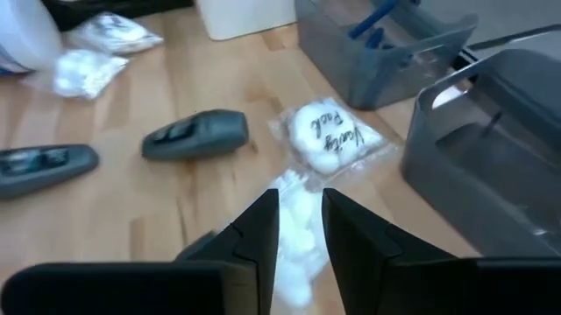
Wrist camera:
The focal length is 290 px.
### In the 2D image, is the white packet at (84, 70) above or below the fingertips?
above

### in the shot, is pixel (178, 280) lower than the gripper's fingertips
yes

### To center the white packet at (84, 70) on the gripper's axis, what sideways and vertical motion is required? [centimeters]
left by 25.8 cm / up by 3.0 cm

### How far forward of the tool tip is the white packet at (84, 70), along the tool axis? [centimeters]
roughly 27.9 cm

